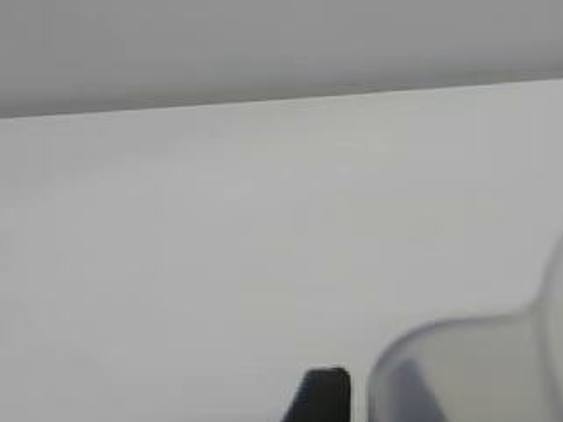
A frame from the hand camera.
How much distance lies between the surface at x=44, y=48 and the surface at x=11, y=317, point to point? -> 12.0 centimeters
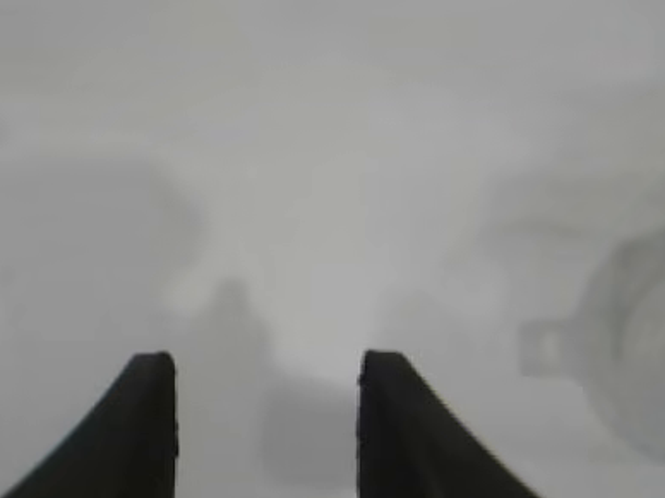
How much distance lies between the surface at x=199, y=141 and the surface at x=127, y=242, point to point? -> 3.8 centimeters
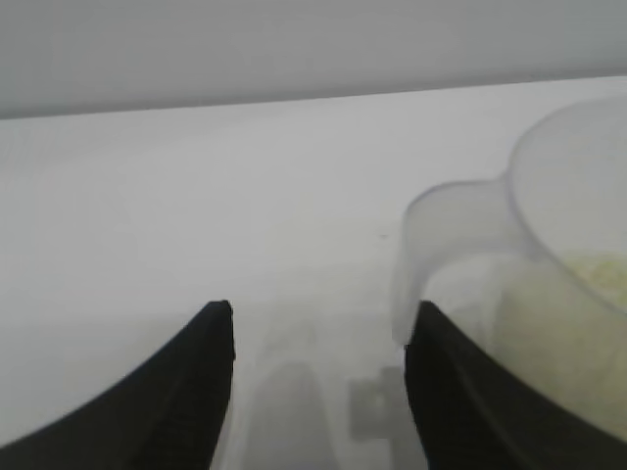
How much distance lies between the surface at x=552, y=81 and the surface at x=314, y=80, point to point? -> 13.5 centimeters
